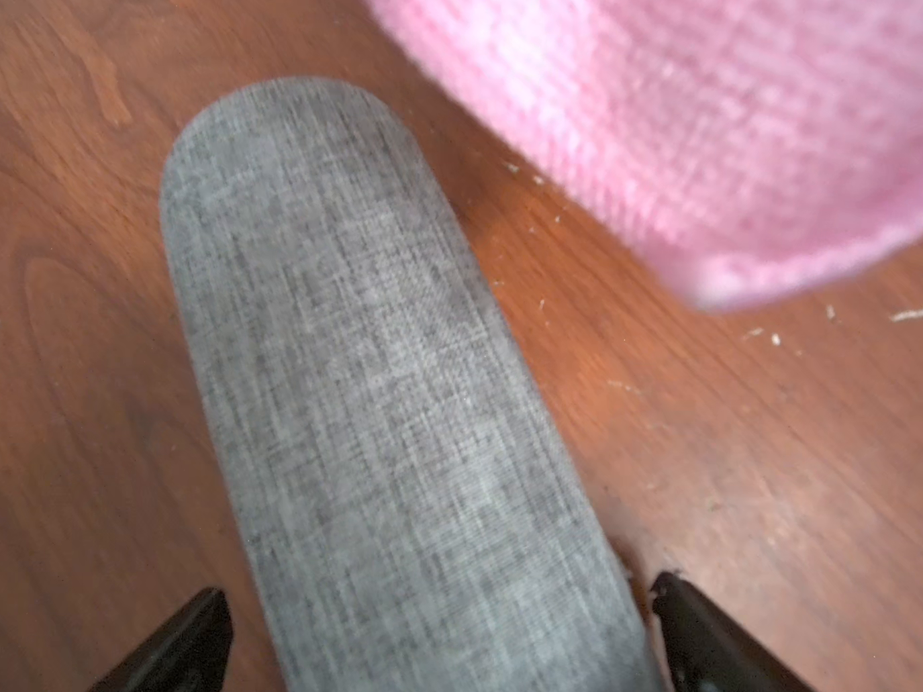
The grey case at (371, 380) sits 5 cm from the gripper's fingertips.
